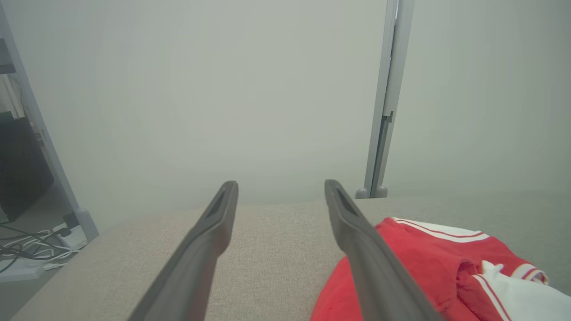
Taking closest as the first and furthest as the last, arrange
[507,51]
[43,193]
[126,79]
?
[126,79]
[507,51]
[43,193]

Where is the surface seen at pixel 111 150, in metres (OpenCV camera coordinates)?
(-0.511, -0.062, 0.629)

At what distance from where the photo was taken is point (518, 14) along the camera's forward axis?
1.877 ft

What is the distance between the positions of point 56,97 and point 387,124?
949 mm

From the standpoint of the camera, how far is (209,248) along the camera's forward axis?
7.1 cm

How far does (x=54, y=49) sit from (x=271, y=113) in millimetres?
567

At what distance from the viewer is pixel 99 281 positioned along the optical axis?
290 mm

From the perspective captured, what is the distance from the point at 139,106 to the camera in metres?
0.591

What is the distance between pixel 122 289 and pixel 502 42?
1054mm

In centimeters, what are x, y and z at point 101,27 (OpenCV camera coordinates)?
(-44.8, -35.2, 50.5)

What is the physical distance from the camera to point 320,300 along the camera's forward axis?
0.223 metres

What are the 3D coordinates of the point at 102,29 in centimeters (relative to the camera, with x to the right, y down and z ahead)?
(-44.6, -34.8, 50.6)

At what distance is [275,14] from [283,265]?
57.5 cm

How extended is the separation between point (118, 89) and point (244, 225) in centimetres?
51.8

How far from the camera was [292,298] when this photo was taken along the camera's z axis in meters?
0.253

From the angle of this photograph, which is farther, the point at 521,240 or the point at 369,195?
the point at 369,195

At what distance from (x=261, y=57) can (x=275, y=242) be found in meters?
0.478

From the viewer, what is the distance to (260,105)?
0.625 m

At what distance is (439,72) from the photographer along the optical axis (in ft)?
2.067

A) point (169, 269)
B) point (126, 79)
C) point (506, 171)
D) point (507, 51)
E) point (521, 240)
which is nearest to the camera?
point (169, 269)

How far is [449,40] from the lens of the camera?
595 mm

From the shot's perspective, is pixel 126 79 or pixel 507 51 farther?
pixel 507 51

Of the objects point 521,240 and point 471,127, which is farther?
point 471,127
